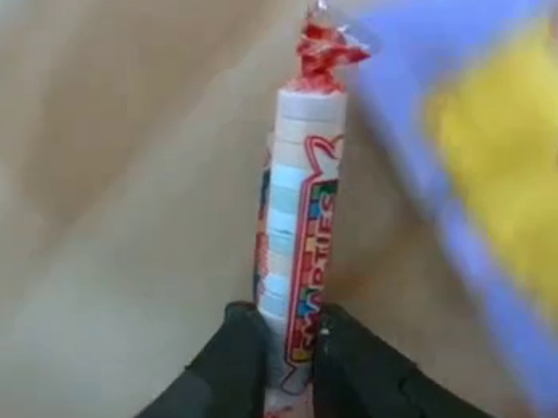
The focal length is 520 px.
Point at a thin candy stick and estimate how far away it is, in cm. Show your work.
Location: (296, 214)
Edge pixels: (257, 227), (332, 240)
Size in pixels = sqrt((332 - 257)**2 + (240 - 227)**2) = 76 px
Physical size ~ 1.3 cm
Distance = focal length * physical size / size in pixels = 520 * 1.3 / 76 = 8.9 cm
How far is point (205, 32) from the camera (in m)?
0.098
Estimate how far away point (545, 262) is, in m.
0.090
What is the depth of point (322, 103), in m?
0.083
